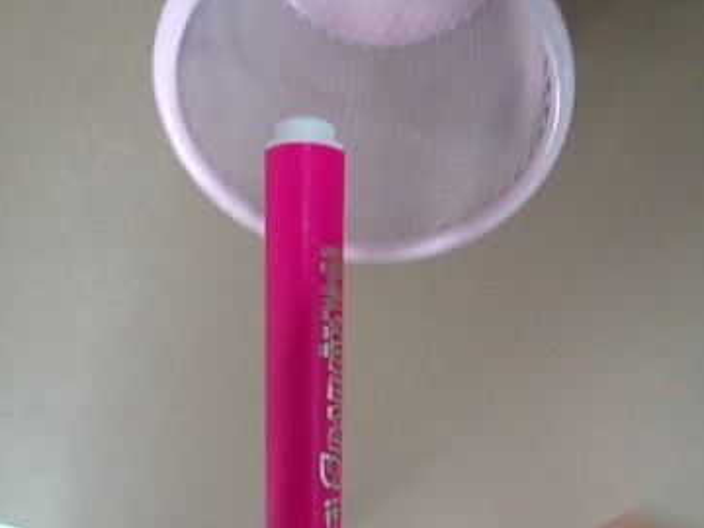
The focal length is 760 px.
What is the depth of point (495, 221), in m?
0.178
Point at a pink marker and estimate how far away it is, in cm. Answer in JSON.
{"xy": [306, 161], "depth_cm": 13.4}
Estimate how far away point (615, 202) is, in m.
0.293
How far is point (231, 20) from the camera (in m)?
0.191
